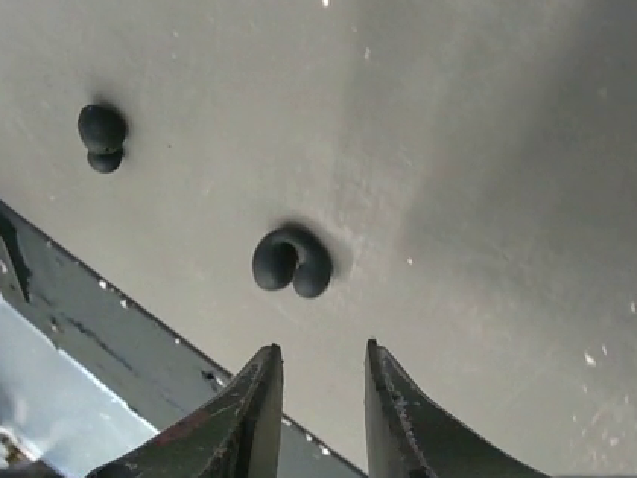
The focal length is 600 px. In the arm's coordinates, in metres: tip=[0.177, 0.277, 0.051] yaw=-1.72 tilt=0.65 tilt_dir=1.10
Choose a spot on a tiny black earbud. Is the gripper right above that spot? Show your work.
Tiny black earbud: pixel (294, 256)
Where the gripper would land: (410, 274)
Offset right in the image ≈ -0.041 m
Offset up in the image ≈ -0.010 m (measured parallel to the ground, though from here the point appears above the landing spot)
Image right, in the arm's axes = (cos(yaw), sin(yaw)) = (cos(-1.72), sin(-1.72)) = (-0.149, -0.989)
Image up, in the arm's axes = (-sin(yaw), cos(yaw)) = (0.989, -0.149)
Move = offset right · image right + offset up · image up = -0.041 · (-0.149, -0.989) + (-0.010) · (0.989, -0.149) = (-0.004, 0.042) m
Target = tip + move = (0.177, 0.277) + (-0.004, 0.042) = (0.173, 0.319) m
Distance to move = √((-0.004)² + 0.042²) = 0.042 m
Lined up (within 0.02 m)? 0.042 ≥ 0.02, so no
